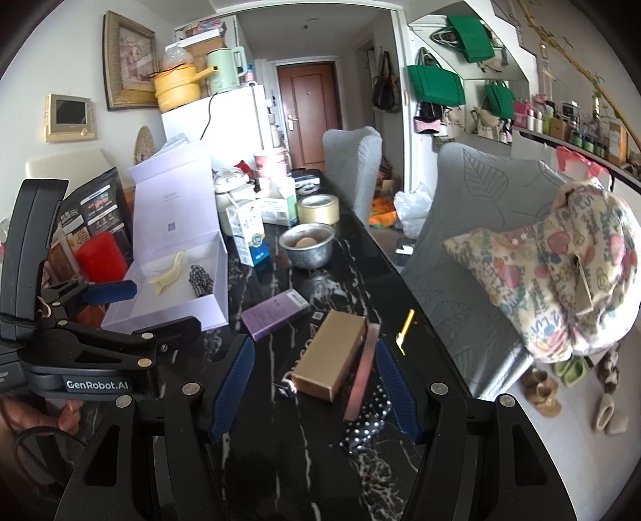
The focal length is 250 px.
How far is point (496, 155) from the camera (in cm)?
145.2
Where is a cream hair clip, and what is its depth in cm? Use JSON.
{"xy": [168, 272], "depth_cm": 44.7}
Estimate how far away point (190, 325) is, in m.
0.143
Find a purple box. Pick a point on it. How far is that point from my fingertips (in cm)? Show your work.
Where the fingertips would meet: pixel (317, 341), depth ≈ 12.9 cm
Purple box: pixel (275, 315), depth ≈ 33.3 cm
Ahead = object depth - fingertip depth = 33.3 - 12.9 = 20.4 cm
Right of the fingertips ≈ -5.6 cm
Down from the fingertips ≈ 2.1 cm
Distance = sqrt(ahead^2 + right^2 + down^2) = sqrt(20.4^2 + (-5.6)^2 + 2.1^2) = 21.3 cm
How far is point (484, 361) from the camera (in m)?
0.332
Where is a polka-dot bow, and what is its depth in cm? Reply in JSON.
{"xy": [370, 416], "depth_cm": 19.2}
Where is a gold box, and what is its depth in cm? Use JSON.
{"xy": [331, 355], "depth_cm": 24.5}
